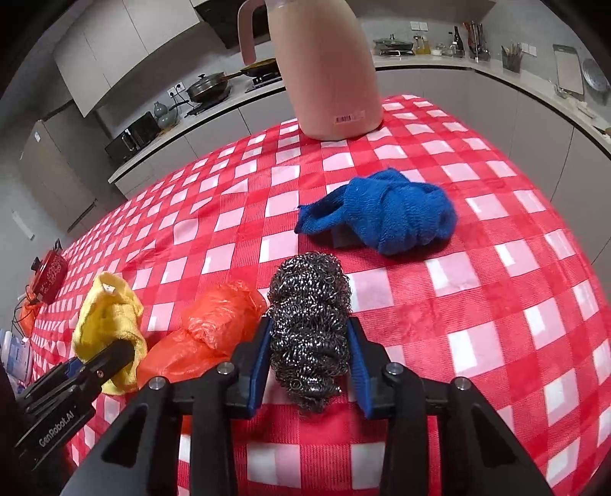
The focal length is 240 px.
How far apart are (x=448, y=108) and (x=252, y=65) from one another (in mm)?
1422

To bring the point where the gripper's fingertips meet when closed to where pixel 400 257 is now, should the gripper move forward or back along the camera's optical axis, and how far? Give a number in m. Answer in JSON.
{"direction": "forward", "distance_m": 0.028}

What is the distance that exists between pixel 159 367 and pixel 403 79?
1716 mm

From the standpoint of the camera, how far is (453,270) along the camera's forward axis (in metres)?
0.138

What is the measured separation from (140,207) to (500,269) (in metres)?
0.567

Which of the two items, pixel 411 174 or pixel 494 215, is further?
pixel 411 174

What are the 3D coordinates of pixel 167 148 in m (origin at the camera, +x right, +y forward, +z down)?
(-1.010, 1.327, -0.832)

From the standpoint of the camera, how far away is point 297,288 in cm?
10.5

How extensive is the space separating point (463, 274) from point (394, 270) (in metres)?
0.050

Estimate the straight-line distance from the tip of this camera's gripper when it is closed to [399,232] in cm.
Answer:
7.8

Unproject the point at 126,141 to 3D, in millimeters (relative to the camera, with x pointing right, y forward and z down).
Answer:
(-1474, 1291, -996)

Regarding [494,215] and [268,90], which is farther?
[268,90]

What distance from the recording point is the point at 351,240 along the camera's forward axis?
17.7 cm

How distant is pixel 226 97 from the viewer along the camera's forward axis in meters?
1.343

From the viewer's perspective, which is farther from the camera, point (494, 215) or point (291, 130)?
point (291, 130)

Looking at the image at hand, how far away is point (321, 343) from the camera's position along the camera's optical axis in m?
0.091

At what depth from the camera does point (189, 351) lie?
0.347 ft

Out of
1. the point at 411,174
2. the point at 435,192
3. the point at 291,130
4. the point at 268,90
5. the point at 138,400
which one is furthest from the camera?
the point at 268,90

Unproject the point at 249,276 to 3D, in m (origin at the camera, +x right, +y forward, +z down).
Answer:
(-0.047, 0.187, 0.011)

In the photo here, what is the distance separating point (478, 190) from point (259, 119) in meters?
1.465

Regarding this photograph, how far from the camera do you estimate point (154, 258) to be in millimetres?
252

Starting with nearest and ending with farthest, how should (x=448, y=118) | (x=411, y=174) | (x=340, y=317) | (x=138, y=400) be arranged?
1. (x=138, y=400)
2. (x=340, y=317)
3. (x=411, y=174)
4. (x=448, y=118)

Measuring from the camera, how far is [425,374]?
0.108 meters

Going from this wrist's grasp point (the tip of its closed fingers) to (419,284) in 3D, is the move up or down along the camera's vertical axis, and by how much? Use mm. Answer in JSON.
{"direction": "up", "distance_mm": 23}

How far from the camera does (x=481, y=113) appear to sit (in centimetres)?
104.6

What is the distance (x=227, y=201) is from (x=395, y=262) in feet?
0.679

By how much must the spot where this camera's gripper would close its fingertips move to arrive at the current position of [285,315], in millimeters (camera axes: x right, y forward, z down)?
(-11, -27, -13)
